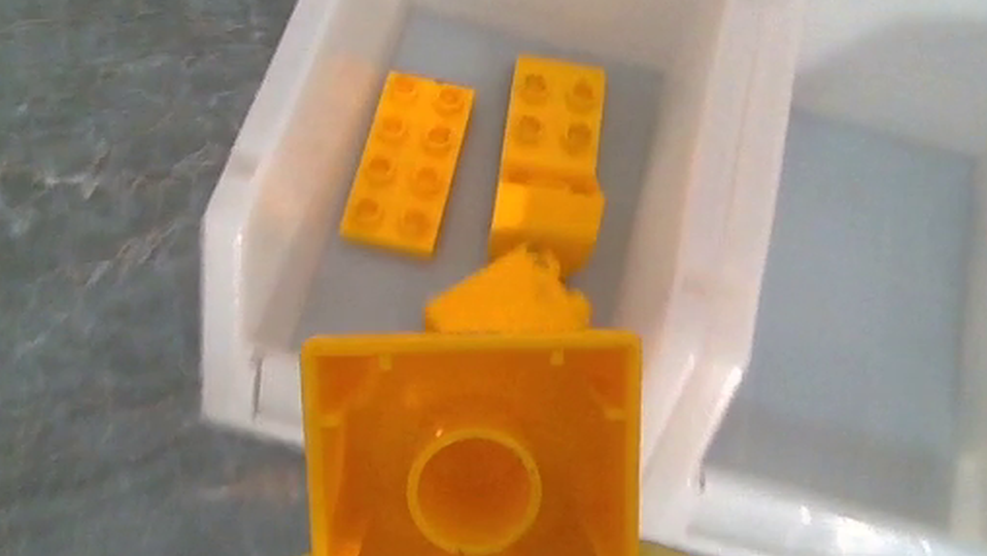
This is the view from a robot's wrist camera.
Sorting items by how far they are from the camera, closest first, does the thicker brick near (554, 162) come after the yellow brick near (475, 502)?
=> yes
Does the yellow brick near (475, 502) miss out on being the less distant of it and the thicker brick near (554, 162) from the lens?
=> no
